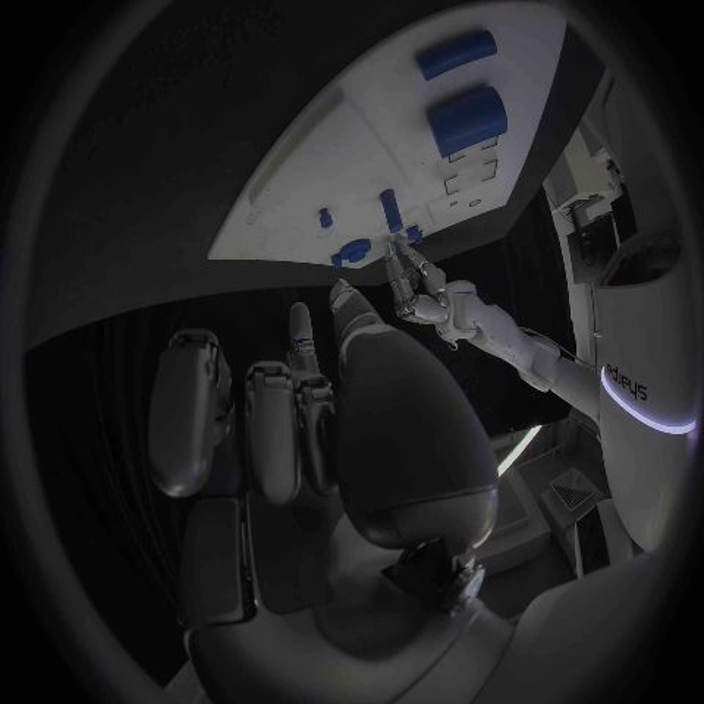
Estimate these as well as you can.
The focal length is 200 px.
Along the viewing direction, how far away is the spot at pixel column 280, row 216?
Options: 55 millimetres | 103 millimetres | 191 millimetres
Answer: 191 millimetres
Work out whether the spot at pixel column 492, row 236 or the spot at pixel column 248, row 194 is the more distant one.
Options: the spot at pixel column 248, row 194 | the spot at pixel column 492, row 236
Answer: the spot at pixel column 492, row 236
the depth at the spot at pixel column 308, row 134?
Options: 196 millimetres | 98 millimetres
Answer: 98 millimetres
How far is the spot at pixel column 307, row 188 to the spot at pixel column 434, row 143?
Options: 89 millimetres | 129 millimetres
Answer: 129 millimetres
Where along the depth axis is the spot at pixel column 307, row 188, counting from the camera?
Options: 148 millimetres | 36 millimetres | 92 millimetres | 58 millimetres
Answer: 148 millimetres
